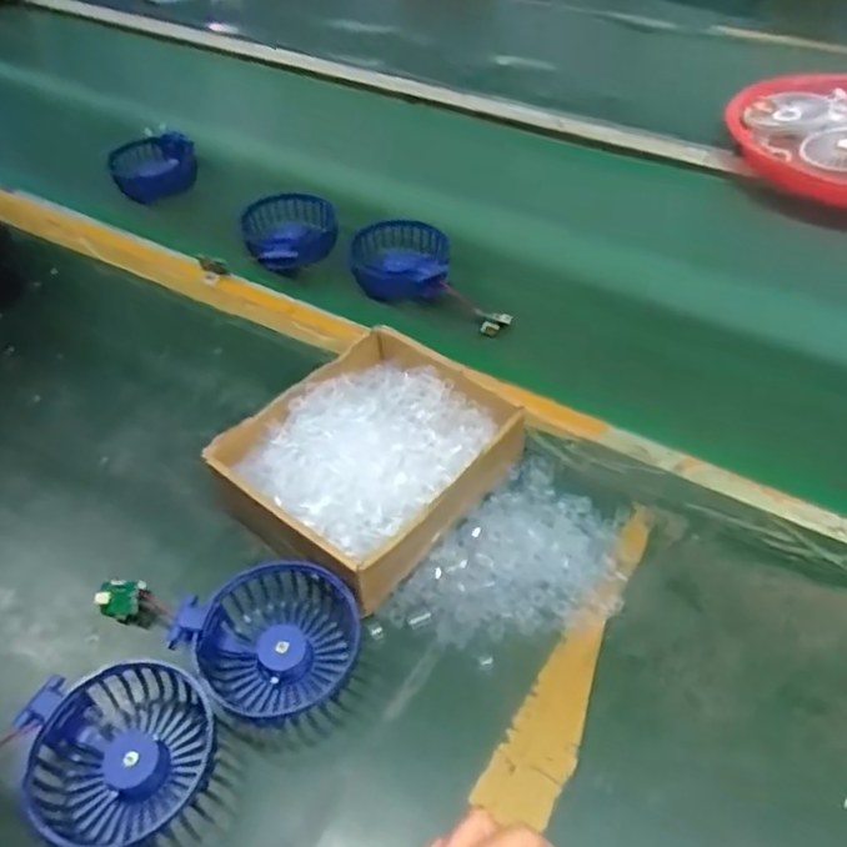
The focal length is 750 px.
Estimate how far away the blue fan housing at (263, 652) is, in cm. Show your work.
Edges: (168, 640), (360, 640)
Physical size ≈ 11.1 cm
Apparent size = 360 - 168 = 192 px
Depth = focal length × physical size / apparent size = 750 × 11.1 / 192 = 43.4 cm
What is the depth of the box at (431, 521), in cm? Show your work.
Edges: (460, 367), (279, 554)
Physical size ≈ 17.6 cm
Apparent size = √((460 - 279)² + (554 - 367)²) = 260 px
Depth = focal length × physical size / apparent size = 750 × 17.6 / 260 = 50.8 cm
